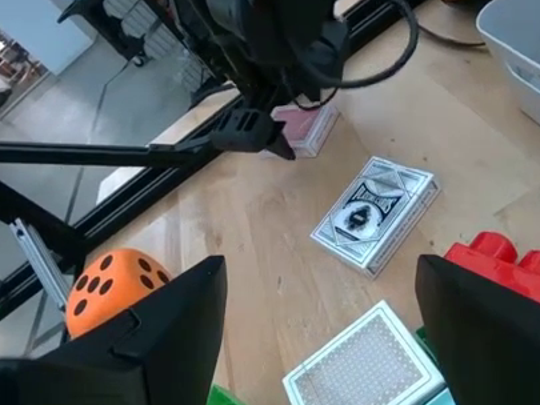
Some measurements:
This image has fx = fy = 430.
The real-world width of the white card pack at 362,231 is close to 3.5 inches.
